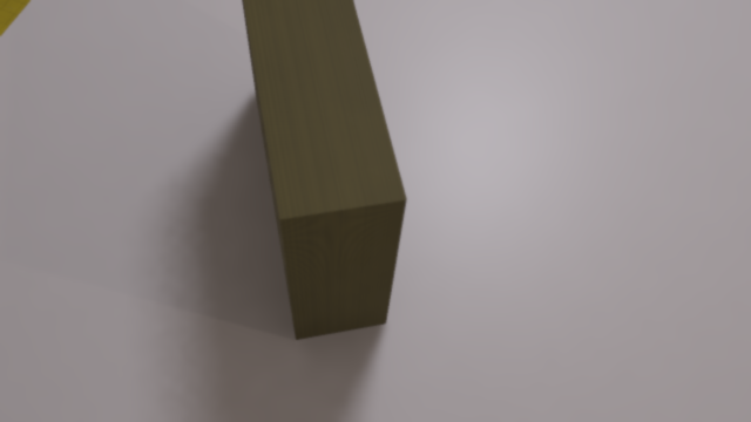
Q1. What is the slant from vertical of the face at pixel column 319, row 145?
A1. Approximately 90 deg

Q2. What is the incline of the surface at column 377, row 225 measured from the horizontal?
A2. Approximately 90 deg

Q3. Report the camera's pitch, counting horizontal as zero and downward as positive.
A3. Approximately 60 deg

